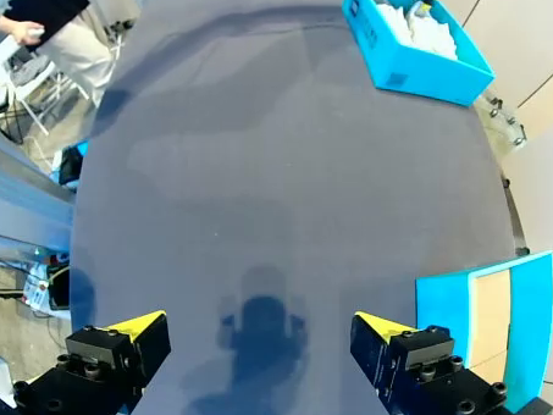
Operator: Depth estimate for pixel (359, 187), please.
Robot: 43.5 centimeters
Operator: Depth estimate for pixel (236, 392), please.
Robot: 33.1 centimeters
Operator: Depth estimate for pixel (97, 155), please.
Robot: 43.7 centimeters
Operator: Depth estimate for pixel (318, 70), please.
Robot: 51.1 centimeters
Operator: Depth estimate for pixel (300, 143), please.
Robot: 45.4 centimeters
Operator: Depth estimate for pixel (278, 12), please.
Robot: 58.0 centimeters
